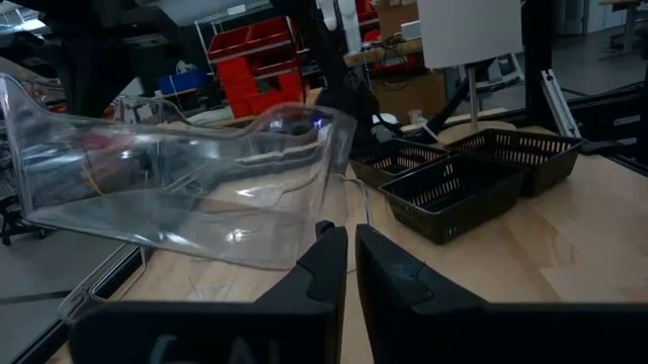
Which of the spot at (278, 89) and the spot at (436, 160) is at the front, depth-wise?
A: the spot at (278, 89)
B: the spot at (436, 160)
B
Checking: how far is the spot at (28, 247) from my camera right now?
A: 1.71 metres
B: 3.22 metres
B
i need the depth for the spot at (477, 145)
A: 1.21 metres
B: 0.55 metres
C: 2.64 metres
B
